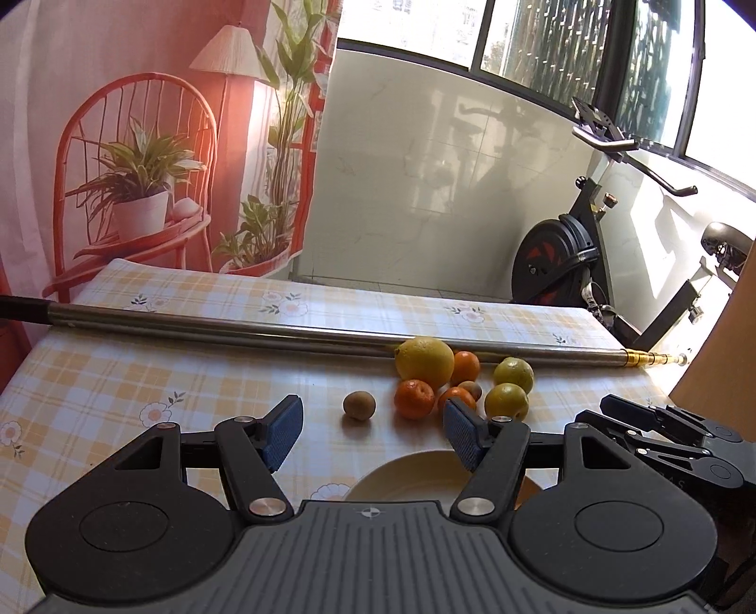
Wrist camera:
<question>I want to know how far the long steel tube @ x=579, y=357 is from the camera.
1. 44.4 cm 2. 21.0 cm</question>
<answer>1</answer>
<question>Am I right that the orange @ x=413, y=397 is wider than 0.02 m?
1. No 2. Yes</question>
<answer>2</answer>
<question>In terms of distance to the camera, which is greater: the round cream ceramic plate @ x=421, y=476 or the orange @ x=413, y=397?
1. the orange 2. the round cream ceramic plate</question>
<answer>1</answer>
